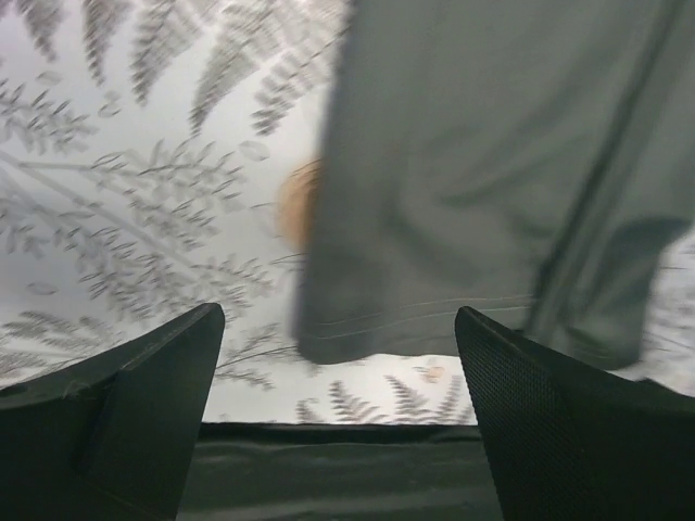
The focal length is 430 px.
Q1. What's the spacing between the jaw tips and the grey fabric at pixel x=481, y=111?
A1. From the fingertips, the distance to the grey fabric at pixel x=481, y=111 comes to 9.9 centimetres.

